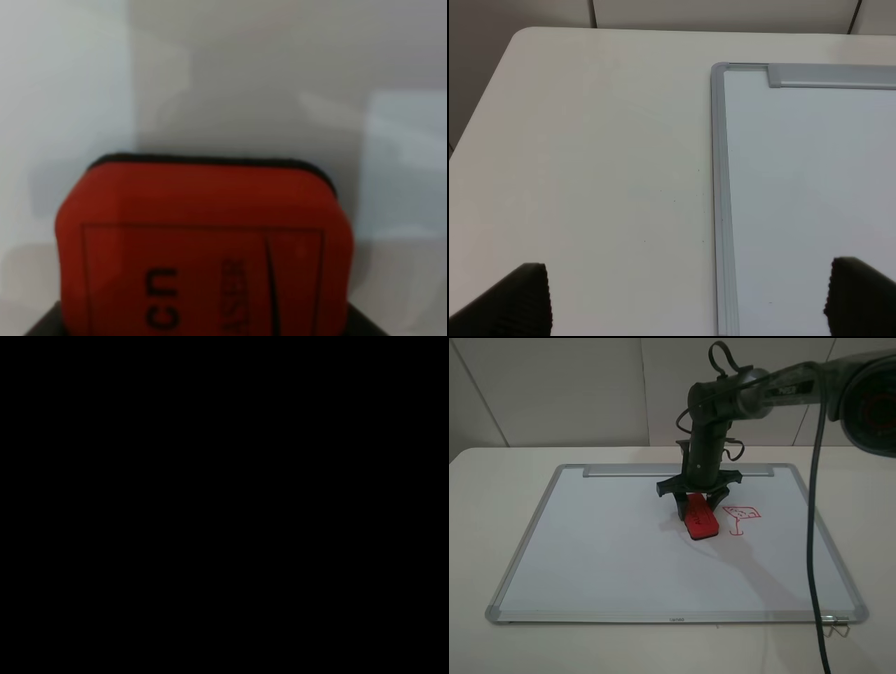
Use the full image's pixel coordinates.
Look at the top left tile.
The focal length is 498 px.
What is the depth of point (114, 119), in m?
0.10
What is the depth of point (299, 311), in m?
0.10
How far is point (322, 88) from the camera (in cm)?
9.9
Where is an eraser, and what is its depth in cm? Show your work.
Pixel: (205, 271)
Edge pixels: (59, 274), (348, 274)
Apparent size = 348 - 59 = 289 px
True size ≈ 5.4 cm
Depth = focal length * true size / apparent size = 498 * 5.4 / 289 = 9.3 cm
